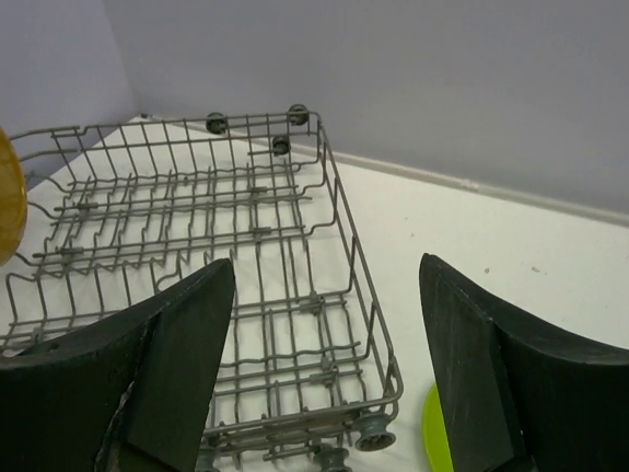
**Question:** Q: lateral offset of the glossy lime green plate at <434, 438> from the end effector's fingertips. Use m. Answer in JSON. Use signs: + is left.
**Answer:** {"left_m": -0.086}

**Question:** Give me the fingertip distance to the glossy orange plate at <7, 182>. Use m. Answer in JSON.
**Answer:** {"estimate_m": 0.350}

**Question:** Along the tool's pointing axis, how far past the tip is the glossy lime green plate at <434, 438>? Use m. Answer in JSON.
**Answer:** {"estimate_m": 0.007}

